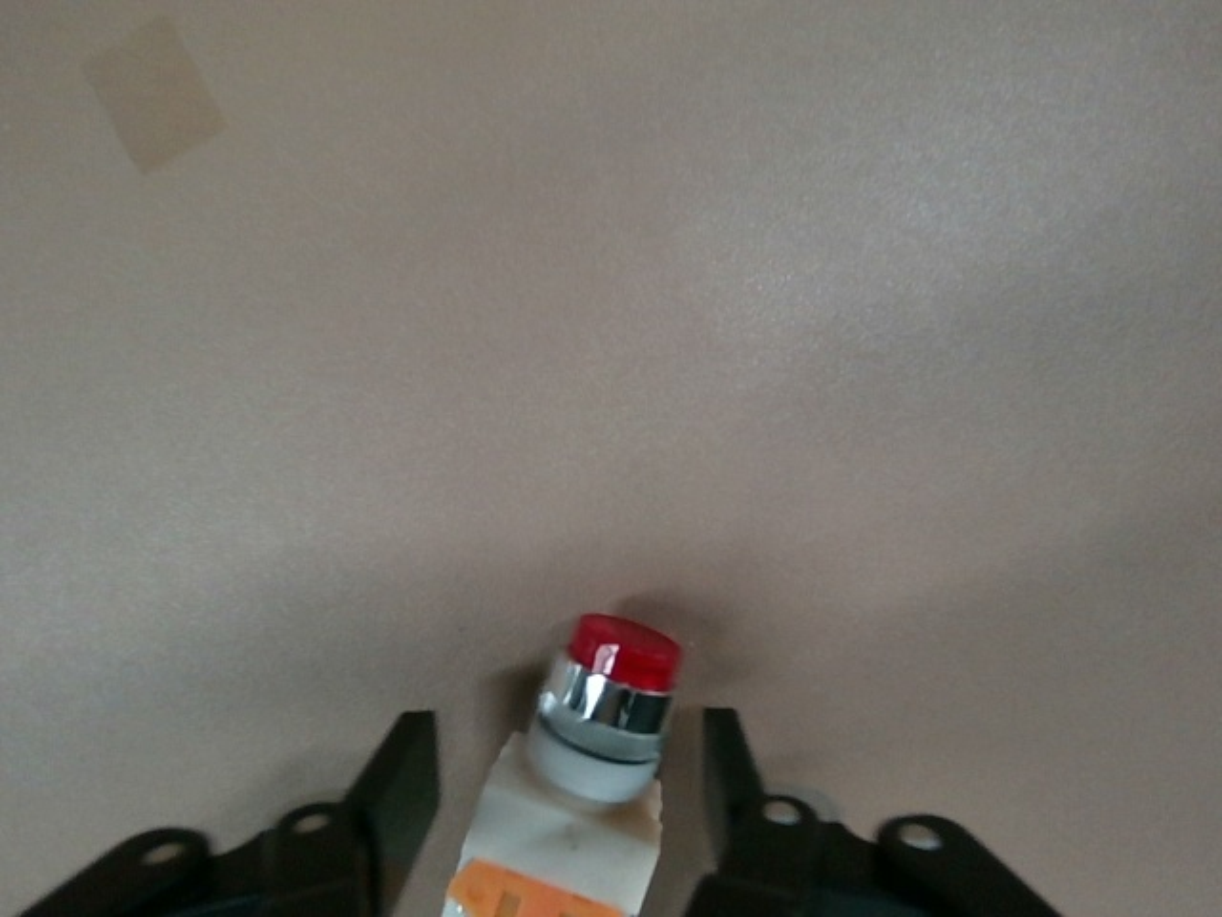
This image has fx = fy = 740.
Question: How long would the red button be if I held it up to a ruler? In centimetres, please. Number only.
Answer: 2.2

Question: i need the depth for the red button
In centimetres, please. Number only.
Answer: 14.8

